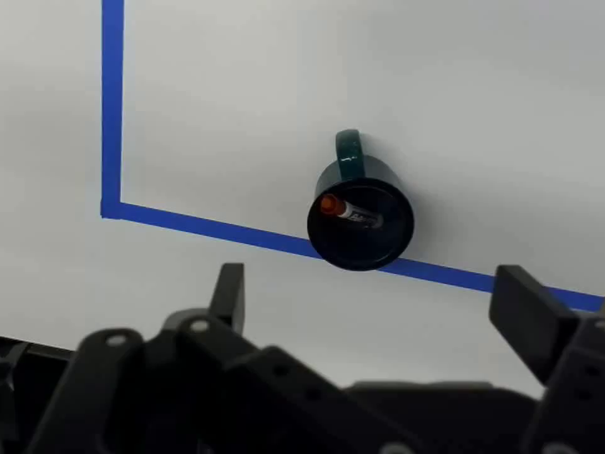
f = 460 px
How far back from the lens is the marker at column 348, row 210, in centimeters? 45.4 centimeters.
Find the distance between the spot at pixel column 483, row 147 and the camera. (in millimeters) 504 millimeters.
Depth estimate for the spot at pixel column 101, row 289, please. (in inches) 24.7 inches.
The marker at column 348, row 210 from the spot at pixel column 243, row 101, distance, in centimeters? 16.8 centimeters.
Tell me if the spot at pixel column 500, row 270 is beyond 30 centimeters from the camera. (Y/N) N.
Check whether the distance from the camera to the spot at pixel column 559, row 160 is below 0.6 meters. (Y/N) Y.
